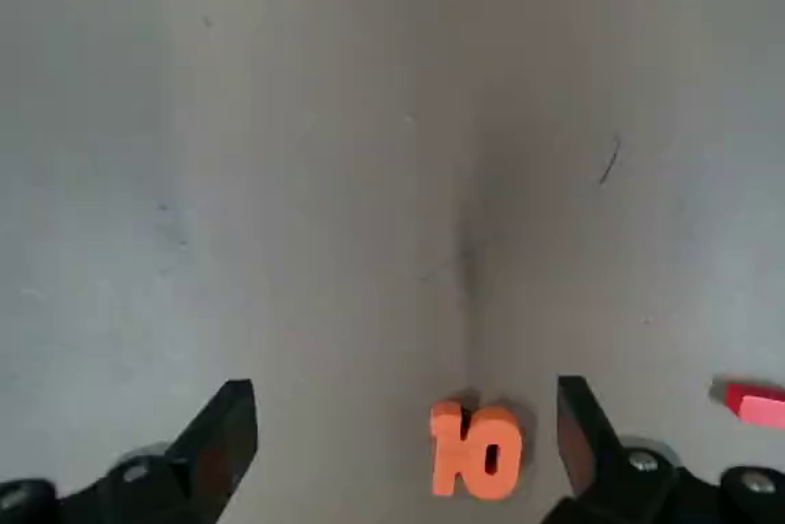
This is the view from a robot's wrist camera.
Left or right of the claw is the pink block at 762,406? right
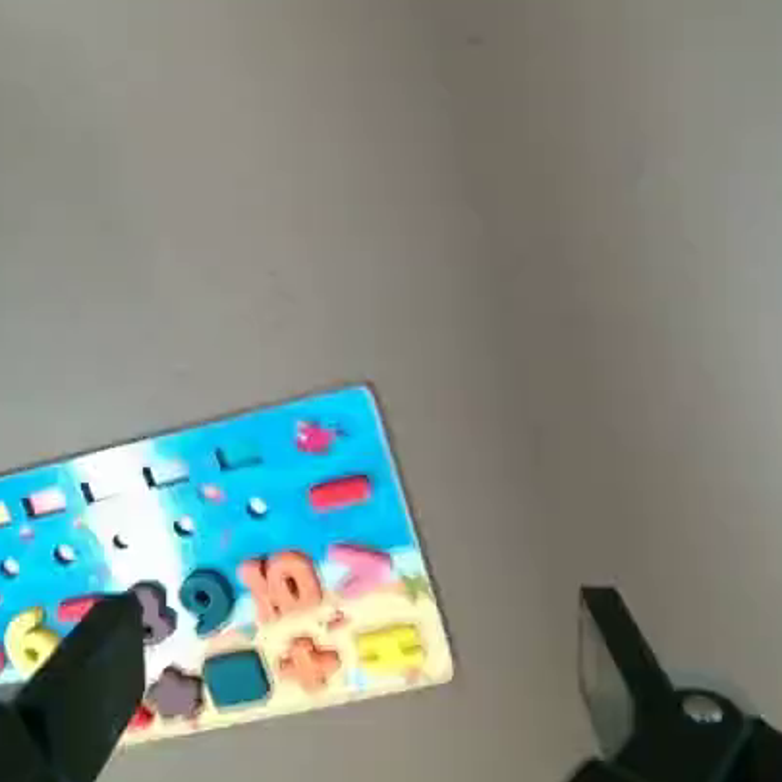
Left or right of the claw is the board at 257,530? left
